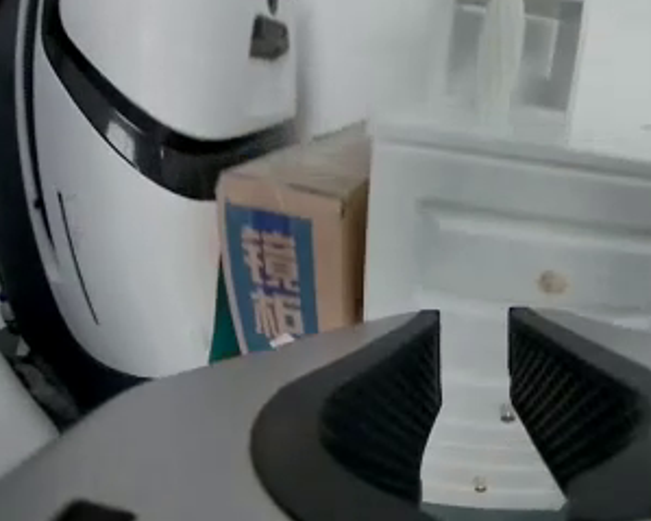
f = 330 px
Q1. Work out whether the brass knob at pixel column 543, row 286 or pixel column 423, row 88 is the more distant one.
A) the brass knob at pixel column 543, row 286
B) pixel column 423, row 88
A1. B)

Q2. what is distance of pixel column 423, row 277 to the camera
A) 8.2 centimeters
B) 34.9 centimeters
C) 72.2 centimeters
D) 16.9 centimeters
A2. B)

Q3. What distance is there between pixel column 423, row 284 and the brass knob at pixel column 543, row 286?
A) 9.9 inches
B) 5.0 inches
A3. B)

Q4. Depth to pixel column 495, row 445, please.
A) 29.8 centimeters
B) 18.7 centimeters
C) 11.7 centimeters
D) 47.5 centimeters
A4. D)

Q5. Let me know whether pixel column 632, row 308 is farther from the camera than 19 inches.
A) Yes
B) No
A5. B)

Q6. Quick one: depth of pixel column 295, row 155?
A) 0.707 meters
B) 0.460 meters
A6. B)

